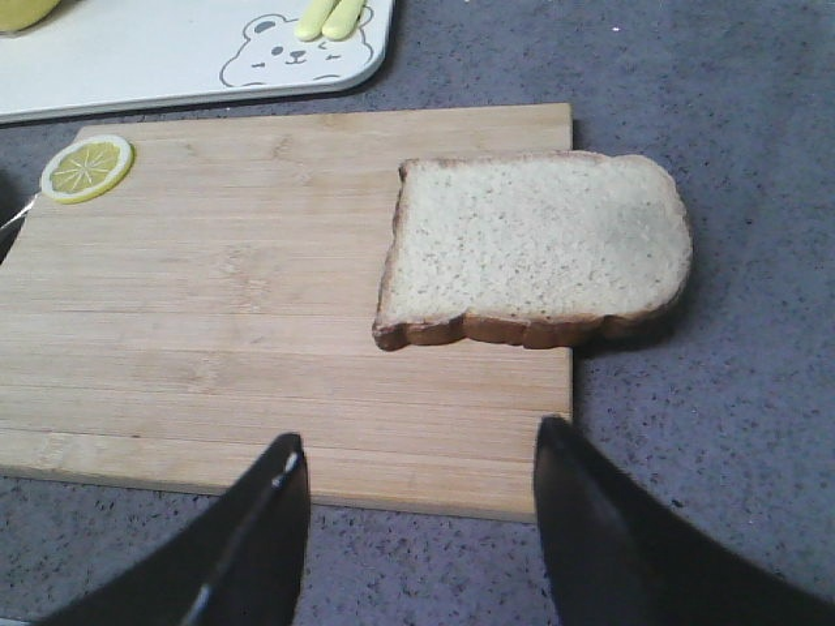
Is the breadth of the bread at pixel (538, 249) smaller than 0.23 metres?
yes
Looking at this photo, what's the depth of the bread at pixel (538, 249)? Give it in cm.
about 29.0 centimetres
